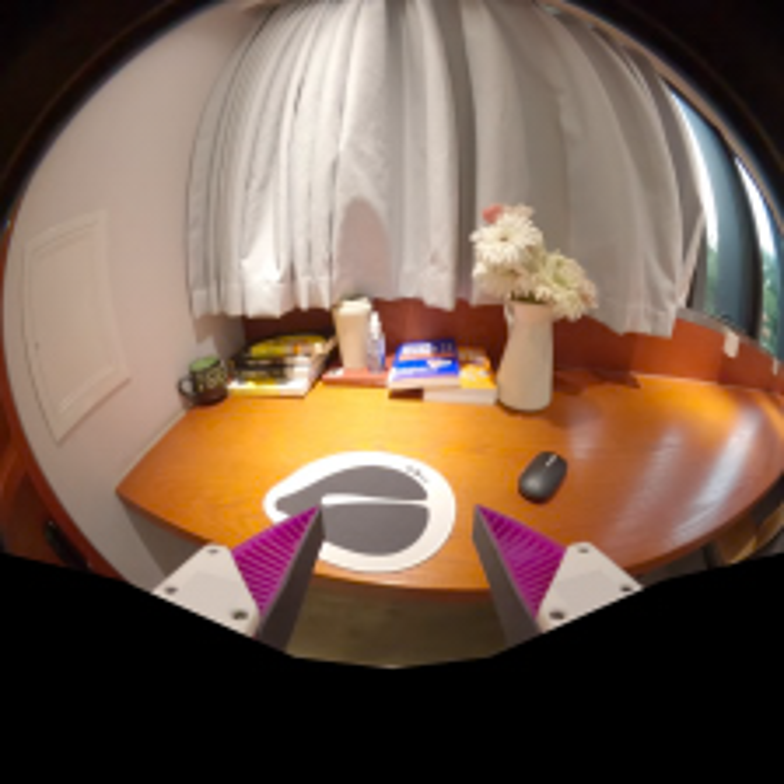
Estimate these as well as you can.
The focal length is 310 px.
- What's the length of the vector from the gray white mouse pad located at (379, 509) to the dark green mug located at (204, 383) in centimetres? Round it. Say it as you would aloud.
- Fifty centimetres.
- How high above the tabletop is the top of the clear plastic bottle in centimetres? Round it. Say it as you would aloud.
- Fourteen centimetres.
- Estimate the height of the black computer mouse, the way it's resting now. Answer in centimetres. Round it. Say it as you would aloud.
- Three centimetres.
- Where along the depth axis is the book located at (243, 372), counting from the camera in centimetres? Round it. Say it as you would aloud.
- Seventy centimetres.
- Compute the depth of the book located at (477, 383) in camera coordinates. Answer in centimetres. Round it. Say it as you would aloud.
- Sixty-two centimetres.
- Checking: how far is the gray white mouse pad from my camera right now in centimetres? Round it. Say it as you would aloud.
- Thirty-nine centimetres.
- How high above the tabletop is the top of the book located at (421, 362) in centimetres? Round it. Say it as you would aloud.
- Six centimetres.
